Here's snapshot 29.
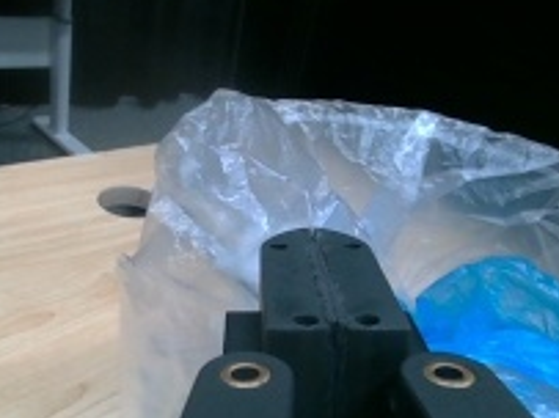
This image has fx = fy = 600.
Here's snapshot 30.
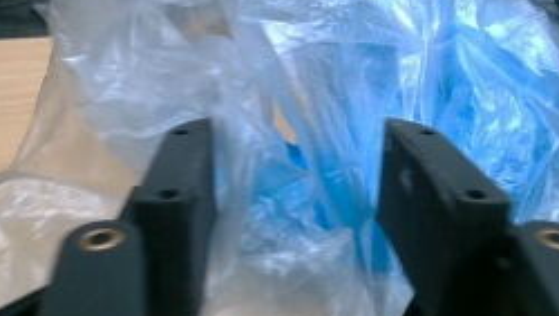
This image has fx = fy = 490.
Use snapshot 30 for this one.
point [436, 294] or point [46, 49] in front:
point [436, 294]
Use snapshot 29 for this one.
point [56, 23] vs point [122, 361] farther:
point [56, 23]
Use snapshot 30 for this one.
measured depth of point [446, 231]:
7 cm
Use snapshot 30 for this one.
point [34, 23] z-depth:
174 cm
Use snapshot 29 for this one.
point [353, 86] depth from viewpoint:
159 cm
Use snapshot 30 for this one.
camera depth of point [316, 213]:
13 cm
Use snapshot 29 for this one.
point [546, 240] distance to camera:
23 cm
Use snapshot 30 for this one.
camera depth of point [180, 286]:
8 cm
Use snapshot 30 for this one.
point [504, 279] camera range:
7 cm
